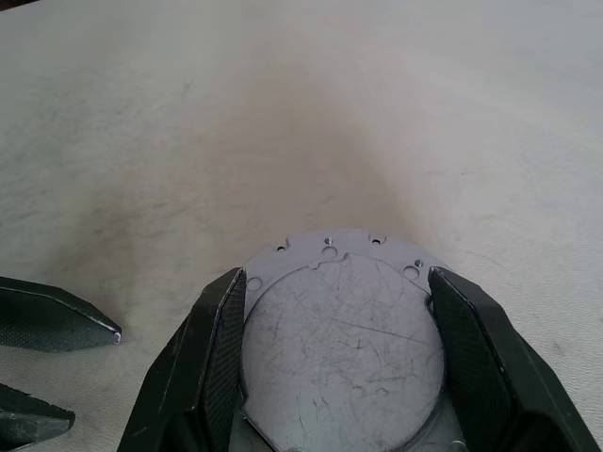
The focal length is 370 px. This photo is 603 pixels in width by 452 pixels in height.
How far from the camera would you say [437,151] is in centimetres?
17.7

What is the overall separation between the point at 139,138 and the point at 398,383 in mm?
189

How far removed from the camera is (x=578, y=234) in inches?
5.44

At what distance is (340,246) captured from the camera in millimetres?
108

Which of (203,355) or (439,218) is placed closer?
(203,355)

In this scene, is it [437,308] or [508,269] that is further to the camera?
[508,269]

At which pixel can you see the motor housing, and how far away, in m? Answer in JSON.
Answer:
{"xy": [341, 350], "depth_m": 0.087}

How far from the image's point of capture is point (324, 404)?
79mm

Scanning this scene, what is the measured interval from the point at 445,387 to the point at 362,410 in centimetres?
2.0

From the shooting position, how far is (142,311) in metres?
0.138

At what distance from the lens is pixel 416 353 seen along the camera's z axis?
0.280ft

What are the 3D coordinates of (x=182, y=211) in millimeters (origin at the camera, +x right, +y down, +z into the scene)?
(-52, -5, 168)

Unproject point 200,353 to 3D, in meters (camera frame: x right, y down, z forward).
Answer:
(-0.018, 0.024, 0.068)

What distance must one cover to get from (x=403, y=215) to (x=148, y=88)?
0.190m

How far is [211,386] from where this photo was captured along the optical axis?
66 millimetres

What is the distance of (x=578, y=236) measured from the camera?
0.138 m

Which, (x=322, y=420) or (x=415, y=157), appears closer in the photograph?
(x=322, y=420)

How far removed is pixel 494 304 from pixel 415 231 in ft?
0.237
